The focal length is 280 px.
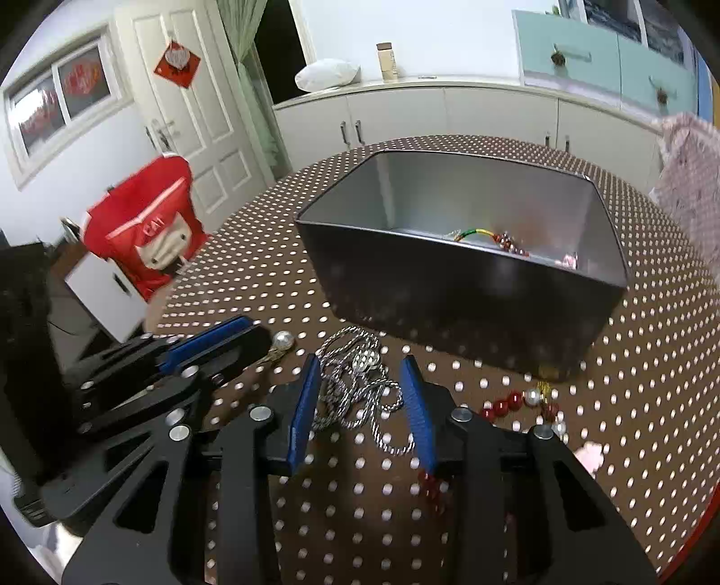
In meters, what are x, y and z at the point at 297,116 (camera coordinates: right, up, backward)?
(-0.270, 0.766, -1.009)

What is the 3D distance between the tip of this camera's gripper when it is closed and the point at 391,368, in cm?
1.7

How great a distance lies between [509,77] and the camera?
2.646ft

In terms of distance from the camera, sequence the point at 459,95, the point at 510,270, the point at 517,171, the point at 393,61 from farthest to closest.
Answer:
the point at 393,61 > the point at 459,95 > the point at 517,171 > the point at 510,270

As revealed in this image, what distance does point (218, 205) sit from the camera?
5.713ft

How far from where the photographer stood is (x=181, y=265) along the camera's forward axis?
81.3cm

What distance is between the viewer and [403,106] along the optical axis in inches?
31.54

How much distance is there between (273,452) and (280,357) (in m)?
0.093

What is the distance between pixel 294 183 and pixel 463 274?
0.311 meters

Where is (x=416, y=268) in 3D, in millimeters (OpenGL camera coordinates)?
(22, 9, -104)

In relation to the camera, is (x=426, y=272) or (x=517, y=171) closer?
(x=426, y=272)

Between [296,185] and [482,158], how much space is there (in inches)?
10.03

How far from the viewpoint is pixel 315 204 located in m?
0.134

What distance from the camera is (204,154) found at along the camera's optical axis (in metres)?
1.514

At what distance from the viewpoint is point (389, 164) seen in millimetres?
173

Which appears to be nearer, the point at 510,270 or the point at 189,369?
the point at 510,270

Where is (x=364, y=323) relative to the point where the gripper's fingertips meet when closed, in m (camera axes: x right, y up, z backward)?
(0.002, 0.020, -0.027)

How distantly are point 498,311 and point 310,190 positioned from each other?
0.272 m

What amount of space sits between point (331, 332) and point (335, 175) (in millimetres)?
242

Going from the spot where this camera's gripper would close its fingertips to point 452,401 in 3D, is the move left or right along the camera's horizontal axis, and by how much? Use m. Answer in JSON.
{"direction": "right", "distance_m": 0.030}

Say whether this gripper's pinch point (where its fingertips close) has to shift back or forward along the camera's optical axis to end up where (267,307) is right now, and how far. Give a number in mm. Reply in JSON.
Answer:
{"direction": "forward", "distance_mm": 55}

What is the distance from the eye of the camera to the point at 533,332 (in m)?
0.094

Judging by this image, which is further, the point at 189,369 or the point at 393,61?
the point at 393,61

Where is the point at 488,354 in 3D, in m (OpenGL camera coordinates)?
(0.061, -0.029, -0.119)

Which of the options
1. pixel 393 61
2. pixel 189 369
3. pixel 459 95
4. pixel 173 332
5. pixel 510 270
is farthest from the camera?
pixel 393 61

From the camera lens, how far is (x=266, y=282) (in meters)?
0.204

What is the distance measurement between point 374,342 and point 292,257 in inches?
4.33
